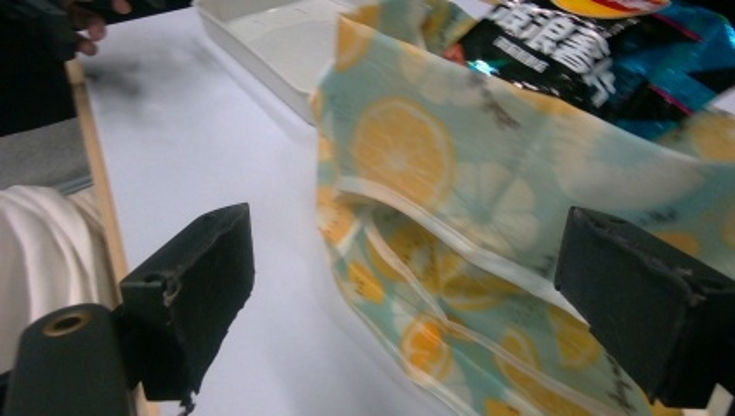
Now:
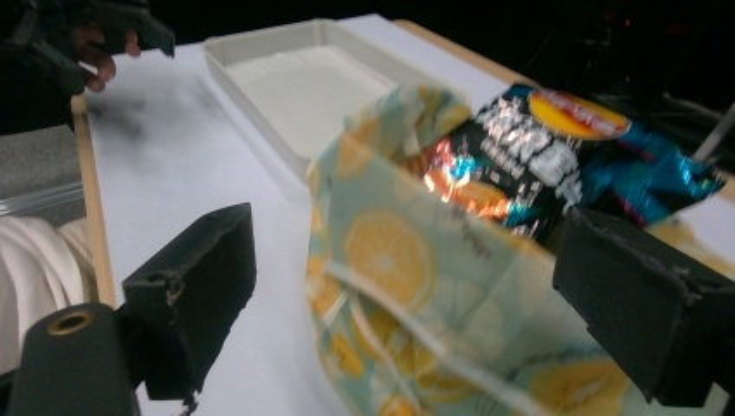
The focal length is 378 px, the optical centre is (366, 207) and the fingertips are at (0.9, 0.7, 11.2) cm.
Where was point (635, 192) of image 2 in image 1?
[677, 79]
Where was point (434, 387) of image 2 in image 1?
[461, 295]
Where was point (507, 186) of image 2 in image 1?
[530, 81]
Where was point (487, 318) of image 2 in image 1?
[518, 201]
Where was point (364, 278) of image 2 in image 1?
[377, 184]
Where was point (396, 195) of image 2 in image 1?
[403, 74]
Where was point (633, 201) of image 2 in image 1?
[675, 90]
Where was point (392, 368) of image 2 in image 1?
[414, 284]
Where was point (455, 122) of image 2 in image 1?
[466, 29]
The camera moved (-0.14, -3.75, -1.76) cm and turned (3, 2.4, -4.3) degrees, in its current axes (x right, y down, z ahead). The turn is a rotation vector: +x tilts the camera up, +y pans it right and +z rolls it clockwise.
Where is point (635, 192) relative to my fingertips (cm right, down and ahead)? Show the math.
In image 1: (677, 79)
Lens distortion: small
Corrected for the turn = (677, 79) rotated by (-3, -2.4, 4.3) degrees = (655, 126)
Parallax in y = 126 - 192 = -66 px
Pixels from centre = 126 - 207 = -81 px
Depth = (focal length · move down - pixels from centre · move ahead) / parallax = (378 · (-3.75) - (-81) · (-1.76)) / (-66) = (-1417.5 - 142.56) / (-66) = -1560.06 / (-66) = 23.6 cm
Right of the camera ≈ 17.0 cm
Down from the camera ≈ -1.0 cm
From the fingertips = (right, down, depth) - fingertips = (17.0, -1.0, 23.6) - (0.9, 0.7, 11.2) = (16.1, -1.7, 12.4) cm
Between the fingers? no
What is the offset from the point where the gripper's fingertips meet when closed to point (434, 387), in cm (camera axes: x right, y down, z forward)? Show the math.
In image 1: (461, 295)
Lens distortion: small
Corrected for the turn = (461, 295) rotated by (-3, -2.4, 4.3) degrees = (438, 322)
Parallax in y = 322 - 387 = -65 px
Pixels from centre = 322 - 207 = 115 px
Depth = (focal length · move down - pixels from centre · move ahead) / parallax = (378 · (-3.75) - 115 · (-1.76)) / (-65) = (-1417.5 - (-202.4)) / (-65) = -1215.1 / (-65) = 18.7 cm
Right of the camera = (x - centre x) · depth / focal length = (434 - 366) · 18.7 / 378 = 3.4 cm
Down from the camera = (y - centre y) · depth / focal length = (387 - 207) · 18.7 / 378 = 8.9 cm
From the fingertips = (right, down, depth) - fingertips = (3.4, 8.9, 18.7) - (0.9, 0.7, 11.2) = (2.5, 8.2, 7.5) cm
Between the fingers? no
